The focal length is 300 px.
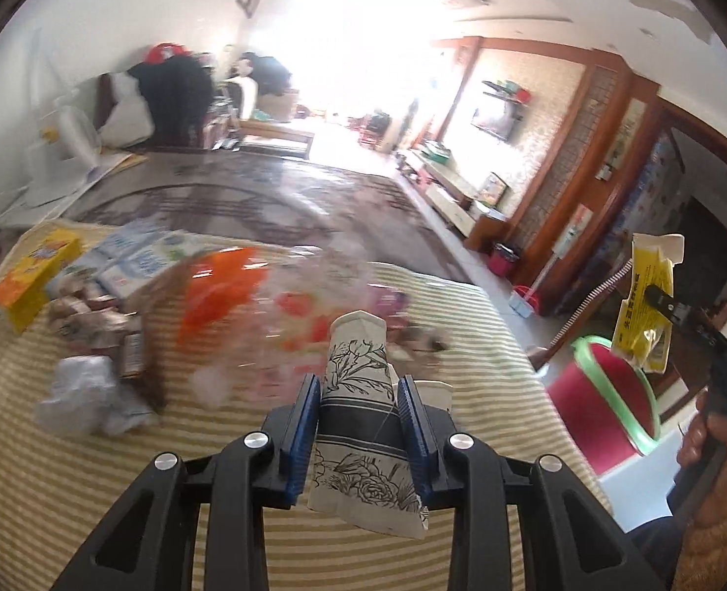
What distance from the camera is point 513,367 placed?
0.353 meters

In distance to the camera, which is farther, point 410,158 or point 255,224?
point 410,158

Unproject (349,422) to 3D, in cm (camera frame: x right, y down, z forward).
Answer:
(-0.5, 4.4, 9.8)

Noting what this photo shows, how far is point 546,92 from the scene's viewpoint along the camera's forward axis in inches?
80.79

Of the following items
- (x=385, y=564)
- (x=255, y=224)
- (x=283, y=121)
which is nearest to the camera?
(x=385, y=564)

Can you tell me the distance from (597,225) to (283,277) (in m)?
2.416

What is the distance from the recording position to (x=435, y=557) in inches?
6.12

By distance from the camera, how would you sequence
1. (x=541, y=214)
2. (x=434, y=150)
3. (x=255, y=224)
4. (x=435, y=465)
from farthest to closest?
(x=434, y=150)
(x=541, y=214)
(x=255, y=224)
(x=435, y=465)

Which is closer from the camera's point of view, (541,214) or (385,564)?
(385,564)

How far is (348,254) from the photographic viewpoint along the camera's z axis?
0.260m

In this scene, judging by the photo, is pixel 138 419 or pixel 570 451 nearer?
pixel 138 419

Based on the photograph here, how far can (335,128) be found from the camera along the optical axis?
15.328ft

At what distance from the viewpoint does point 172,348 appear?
0.221 meters

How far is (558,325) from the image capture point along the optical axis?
2.206 metres

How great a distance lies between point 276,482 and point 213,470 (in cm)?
1.8

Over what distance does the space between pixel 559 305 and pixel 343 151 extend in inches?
129.42

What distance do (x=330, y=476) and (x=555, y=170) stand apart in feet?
9.221

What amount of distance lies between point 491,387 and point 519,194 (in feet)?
9.155

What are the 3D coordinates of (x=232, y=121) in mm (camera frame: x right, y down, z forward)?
(-789, -1079, 1510)

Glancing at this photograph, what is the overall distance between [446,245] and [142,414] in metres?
0.557

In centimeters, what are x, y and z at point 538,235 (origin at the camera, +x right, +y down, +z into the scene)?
(146.9, -51.6, 221.4)

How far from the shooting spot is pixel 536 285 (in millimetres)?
2015

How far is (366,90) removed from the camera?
13.985 ft
